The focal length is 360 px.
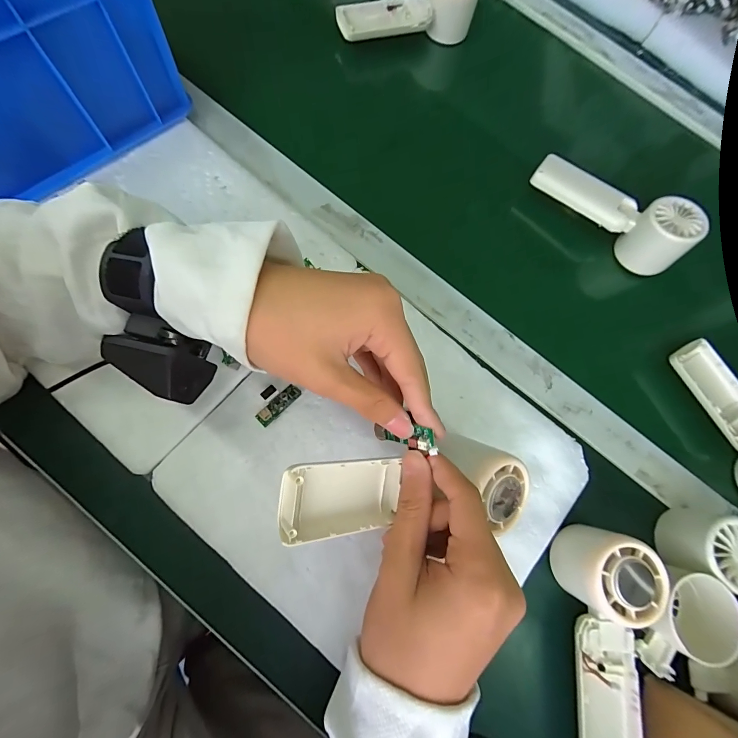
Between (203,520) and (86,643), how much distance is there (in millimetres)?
159

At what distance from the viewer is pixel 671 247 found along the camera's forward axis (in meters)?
0.338

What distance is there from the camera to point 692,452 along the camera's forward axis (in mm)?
369

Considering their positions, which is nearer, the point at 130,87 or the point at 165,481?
the point at 165,481

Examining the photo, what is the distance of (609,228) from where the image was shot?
0.367 metres

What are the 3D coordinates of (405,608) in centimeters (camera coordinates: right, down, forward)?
(1.8, 11.7, 17.6)

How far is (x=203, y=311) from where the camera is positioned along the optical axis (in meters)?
0.171

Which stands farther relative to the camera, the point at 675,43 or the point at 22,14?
the point at 675,43

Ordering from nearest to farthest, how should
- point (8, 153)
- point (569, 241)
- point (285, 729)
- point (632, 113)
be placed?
point (8, 153) → point (285, 729) → point (569, 241) → point (632, 113)

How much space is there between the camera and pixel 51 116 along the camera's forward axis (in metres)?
0.280

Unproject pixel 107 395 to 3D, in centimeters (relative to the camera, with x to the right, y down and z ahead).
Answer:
(-20.1, 2.0, 27.5)

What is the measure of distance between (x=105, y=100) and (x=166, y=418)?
26.8cm

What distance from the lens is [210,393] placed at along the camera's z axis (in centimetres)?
28.7

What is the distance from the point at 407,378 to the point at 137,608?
1.073ft

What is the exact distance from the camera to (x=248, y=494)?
272 mm

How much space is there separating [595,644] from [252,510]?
26.5 cm

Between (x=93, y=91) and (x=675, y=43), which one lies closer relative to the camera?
(x=93, y=91)

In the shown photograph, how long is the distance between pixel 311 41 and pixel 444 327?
0.600 metres

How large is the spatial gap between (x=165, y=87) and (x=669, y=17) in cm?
59.7

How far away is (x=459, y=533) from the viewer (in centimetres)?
18.2

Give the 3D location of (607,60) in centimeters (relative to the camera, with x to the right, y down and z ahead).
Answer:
(30.8, -39.8, 46.2)

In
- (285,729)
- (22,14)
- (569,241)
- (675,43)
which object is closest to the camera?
(22,14)

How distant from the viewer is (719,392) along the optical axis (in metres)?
0.340
